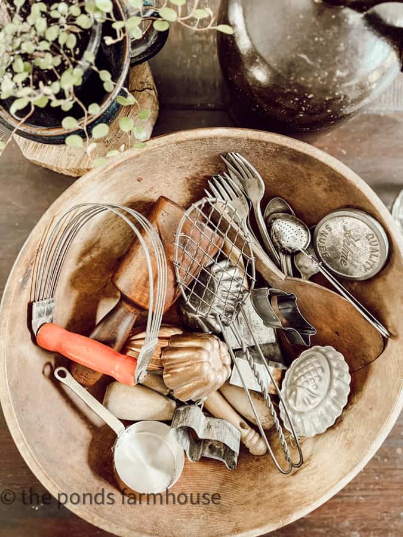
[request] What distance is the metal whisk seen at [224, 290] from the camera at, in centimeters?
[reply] 61.7cm.
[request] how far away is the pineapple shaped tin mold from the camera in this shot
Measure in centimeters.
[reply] 61.2cm.
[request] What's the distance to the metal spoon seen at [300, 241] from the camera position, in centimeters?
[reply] 62.1cm.
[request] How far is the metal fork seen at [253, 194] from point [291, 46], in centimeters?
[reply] 15.0cm.
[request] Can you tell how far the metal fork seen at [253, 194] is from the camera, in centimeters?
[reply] 61.1cm.
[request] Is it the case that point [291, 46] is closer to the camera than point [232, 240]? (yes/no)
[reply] Yes.
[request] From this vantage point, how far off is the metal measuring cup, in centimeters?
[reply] 60.2cm.
